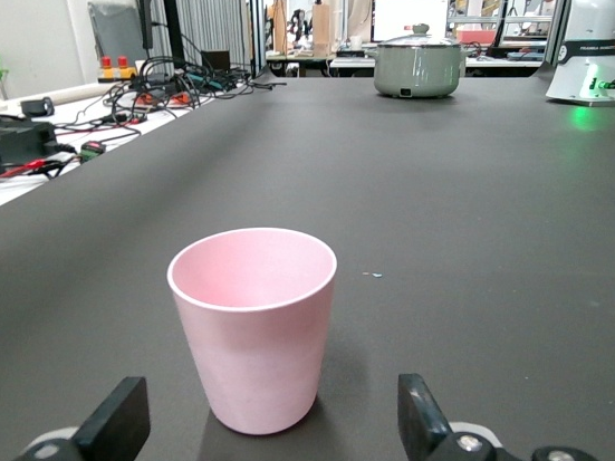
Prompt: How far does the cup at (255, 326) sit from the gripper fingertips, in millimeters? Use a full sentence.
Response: The distance from the fingertips to the cup at (255, 326) is 31 millimeters.

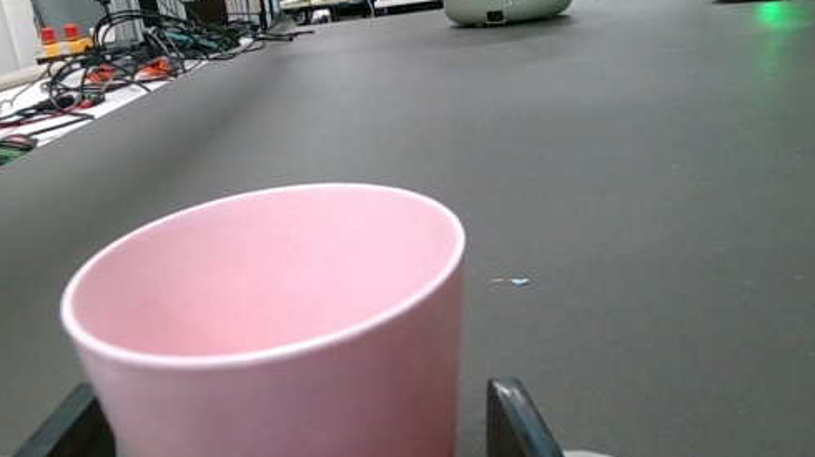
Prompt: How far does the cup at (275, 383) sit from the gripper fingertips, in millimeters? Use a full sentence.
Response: The distance from the fingertips to the cup at (275, 383) is 84 millimeters.

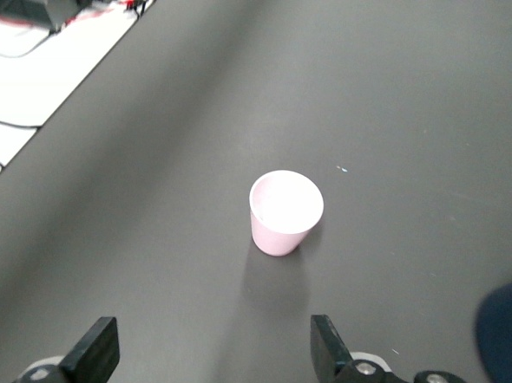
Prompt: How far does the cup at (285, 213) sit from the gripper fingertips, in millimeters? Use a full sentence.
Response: The distance from the fingertips to the cup at (285, 213) is 247 millimeters.

